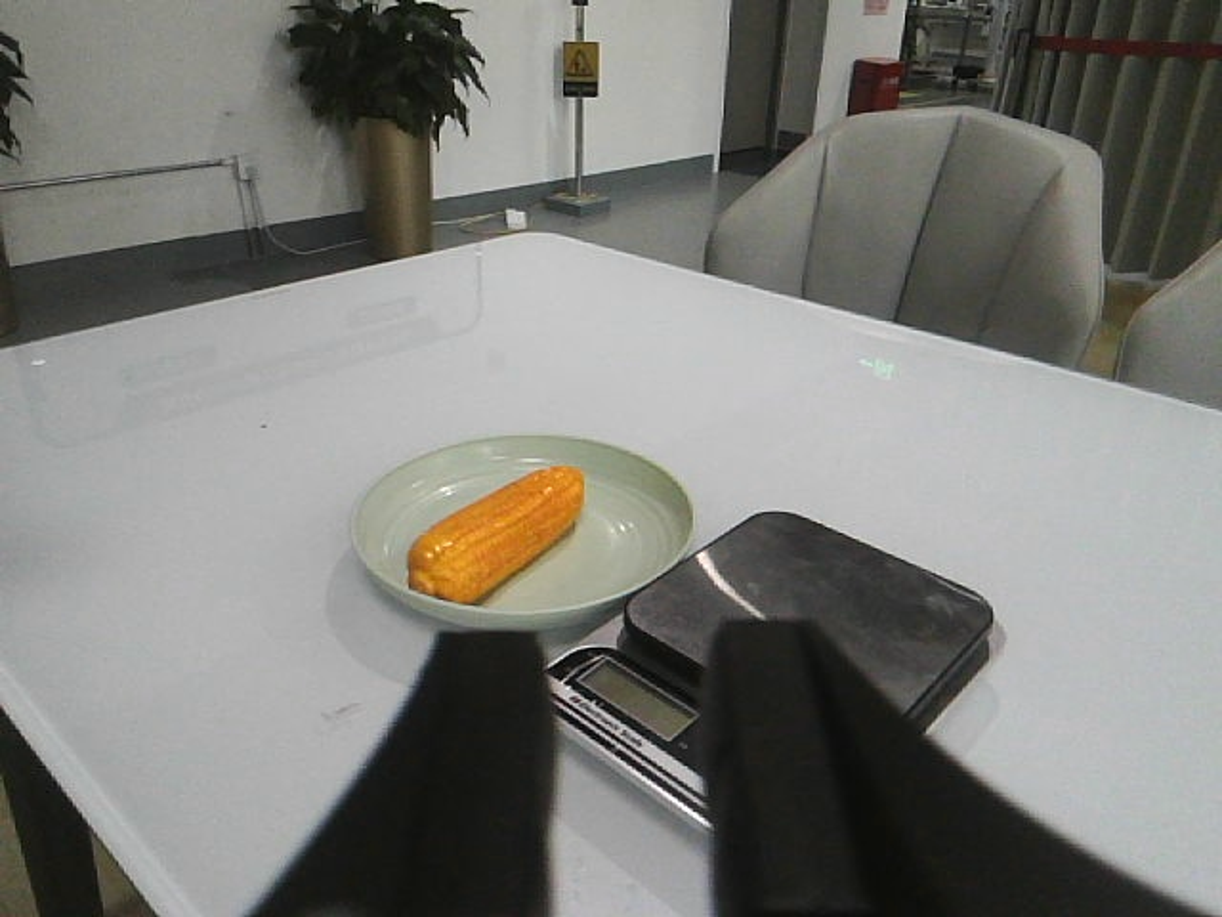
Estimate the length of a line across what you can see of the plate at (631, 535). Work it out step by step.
True size ≈ 19.1 cm
Edges: (352, 533), (692, 533)
Size in pixels = 692 − 352 = 340 px
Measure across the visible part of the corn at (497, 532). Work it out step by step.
True size ≈ 4.4 cm
Edges: (477, 501), (521, 568)
Size in pixels = √((521 − 477)² + (568 − 501)²) = 80 px
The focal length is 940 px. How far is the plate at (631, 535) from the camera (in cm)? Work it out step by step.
Distance = focal length × true size ÷ size in pixels = 940 × 19.1 ÷ 340 = 52.8 cm
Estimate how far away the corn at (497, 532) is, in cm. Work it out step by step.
Distance = focal length × true size ÷ size in pixels = 940 × 4.4 ÷ 80 = 51.7 cm
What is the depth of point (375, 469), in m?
0.645
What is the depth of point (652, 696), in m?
0.414
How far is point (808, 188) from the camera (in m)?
1.237
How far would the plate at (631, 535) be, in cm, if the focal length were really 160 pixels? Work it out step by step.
Distance = focal length × true size ÷ size in pixels = 160 × 19.1 ÷ 340 = 9.0 cm
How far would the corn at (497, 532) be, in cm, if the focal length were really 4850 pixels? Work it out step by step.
Distance = focal length × true size ÷ size in pixels = 4850 × 4.4 ÷ 80 = 266.8 cm
